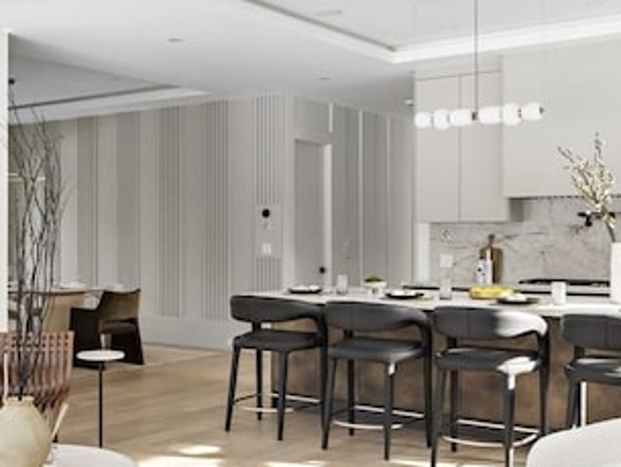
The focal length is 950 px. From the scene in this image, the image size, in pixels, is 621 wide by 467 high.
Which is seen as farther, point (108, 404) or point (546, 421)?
point (108, 404)

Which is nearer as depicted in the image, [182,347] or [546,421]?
[546,421]

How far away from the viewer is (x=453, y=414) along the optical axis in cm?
596

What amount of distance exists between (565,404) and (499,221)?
2974 mm

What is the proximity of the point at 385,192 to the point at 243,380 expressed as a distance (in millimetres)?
4743

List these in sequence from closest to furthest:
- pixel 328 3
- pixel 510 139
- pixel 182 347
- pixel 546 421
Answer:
pixel 546 421
pixel 328 3
pixel 510 139
pixel 182 347

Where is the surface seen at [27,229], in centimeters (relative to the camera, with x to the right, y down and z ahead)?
(-115, -2, 378)

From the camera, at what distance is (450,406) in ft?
19.7

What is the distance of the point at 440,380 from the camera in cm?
548

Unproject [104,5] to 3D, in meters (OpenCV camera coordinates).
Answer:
(-1.35, -1.50, 6.16)

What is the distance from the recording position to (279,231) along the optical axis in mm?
10357

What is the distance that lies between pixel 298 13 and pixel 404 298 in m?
2.40

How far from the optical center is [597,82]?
7877 mm

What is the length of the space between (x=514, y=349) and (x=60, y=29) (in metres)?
3.84

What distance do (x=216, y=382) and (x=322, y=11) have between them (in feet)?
10.4

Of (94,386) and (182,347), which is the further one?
(182,347)

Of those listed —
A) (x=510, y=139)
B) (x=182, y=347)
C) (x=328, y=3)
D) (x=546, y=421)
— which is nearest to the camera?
(x=546, y=421)

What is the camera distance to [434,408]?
211 inches

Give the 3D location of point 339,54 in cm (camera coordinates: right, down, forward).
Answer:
(23, -153, 825)

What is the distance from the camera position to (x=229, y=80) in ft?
31.0

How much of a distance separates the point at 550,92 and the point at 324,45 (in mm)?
1853

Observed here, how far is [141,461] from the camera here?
17.2ft

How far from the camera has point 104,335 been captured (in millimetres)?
8751
